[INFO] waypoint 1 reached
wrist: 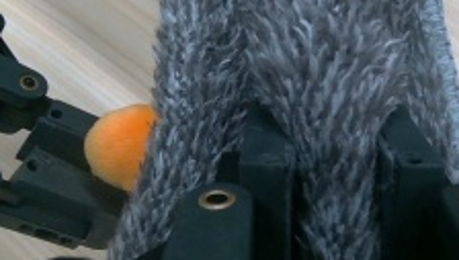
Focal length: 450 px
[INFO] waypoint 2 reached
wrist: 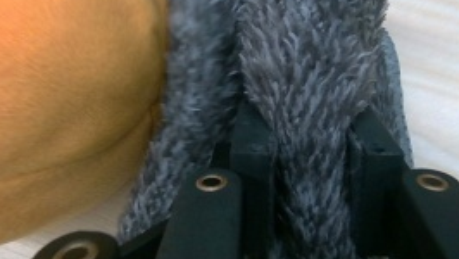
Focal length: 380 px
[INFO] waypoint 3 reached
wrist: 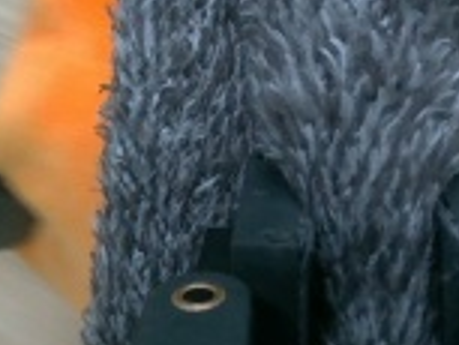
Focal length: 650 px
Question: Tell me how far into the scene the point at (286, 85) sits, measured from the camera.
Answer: 81 millimetres

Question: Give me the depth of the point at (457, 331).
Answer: 74 millimetres

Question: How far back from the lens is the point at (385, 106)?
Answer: 78 millimetres

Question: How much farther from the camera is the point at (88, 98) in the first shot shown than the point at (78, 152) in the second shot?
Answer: 122 millimetres

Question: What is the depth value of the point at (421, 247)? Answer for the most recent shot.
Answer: 78 millimetres

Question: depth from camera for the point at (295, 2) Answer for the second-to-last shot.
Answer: 76 millimetres

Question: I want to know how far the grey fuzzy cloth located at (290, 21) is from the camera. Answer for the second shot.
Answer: 76 millimetres

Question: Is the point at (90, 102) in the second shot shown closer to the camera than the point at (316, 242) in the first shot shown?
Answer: No

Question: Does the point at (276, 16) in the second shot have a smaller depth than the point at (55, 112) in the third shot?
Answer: Yes

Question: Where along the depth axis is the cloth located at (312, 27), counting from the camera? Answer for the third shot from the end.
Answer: 78 millimetres

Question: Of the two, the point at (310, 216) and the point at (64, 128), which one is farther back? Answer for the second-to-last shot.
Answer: The point at (64, 128)

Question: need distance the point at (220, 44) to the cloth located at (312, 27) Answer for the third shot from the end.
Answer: 21 millimetres

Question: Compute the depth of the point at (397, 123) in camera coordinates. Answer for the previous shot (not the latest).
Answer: 102 millimetres

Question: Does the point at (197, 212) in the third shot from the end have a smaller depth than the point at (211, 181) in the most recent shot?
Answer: Yes

